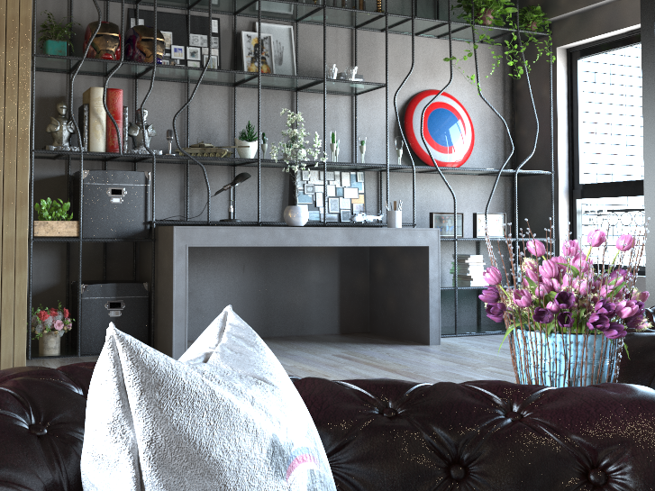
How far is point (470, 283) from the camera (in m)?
6.788
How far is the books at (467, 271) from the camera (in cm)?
681.8
